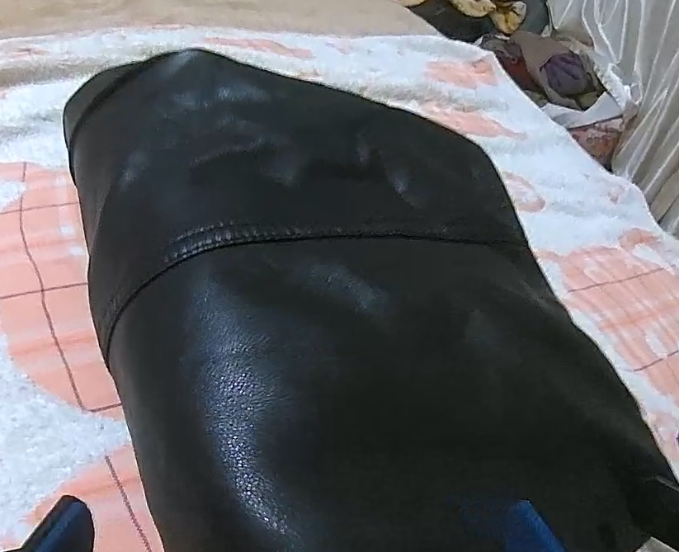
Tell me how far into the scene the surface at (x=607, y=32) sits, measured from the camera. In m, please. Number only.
1.444
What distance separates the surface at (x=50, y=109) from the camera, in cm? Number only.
34.8
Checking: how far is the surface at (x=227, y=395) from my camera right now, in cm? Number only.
13.2
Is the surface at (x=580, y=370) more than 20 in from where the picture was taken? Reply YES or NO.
NO.
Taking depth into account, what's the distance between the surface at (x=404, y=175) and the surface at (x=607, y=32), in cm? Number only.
173.2
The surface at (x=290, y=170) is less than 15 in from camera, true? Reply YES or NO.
YES.
